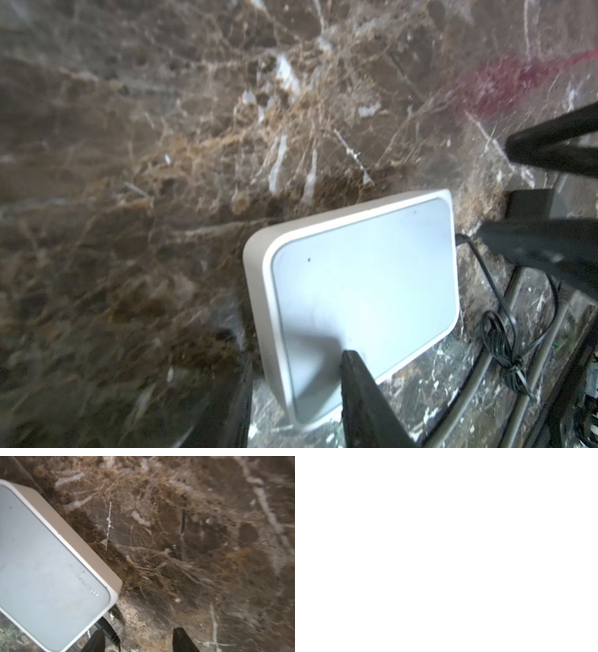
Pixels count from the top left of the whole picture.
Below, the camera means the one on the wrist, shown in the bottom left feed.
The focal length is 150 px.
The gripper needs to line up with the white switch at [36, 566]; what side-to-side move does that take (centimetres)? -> left: 6.7 cm
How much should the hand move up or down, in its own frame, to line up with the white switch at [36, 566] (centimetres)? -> up: 3.5 cm
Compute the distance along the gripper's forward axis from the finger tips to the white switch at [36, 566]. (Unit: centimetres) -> 2.3 cm
